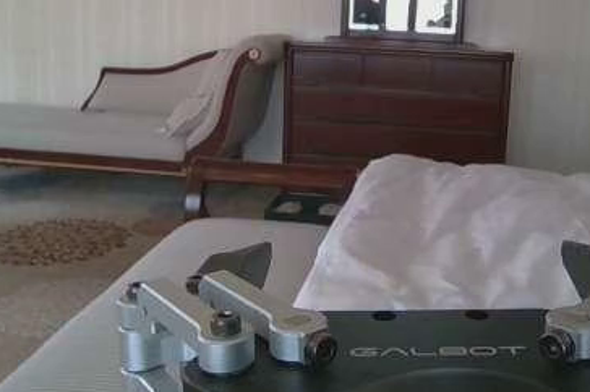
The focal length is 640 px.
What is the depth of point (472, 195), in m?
1.424
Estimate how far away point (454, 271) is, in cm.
100.0
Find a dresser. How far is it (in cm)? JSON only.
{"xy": [365, 99], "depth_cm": 323.2}
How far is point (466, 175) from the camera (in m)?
1.565
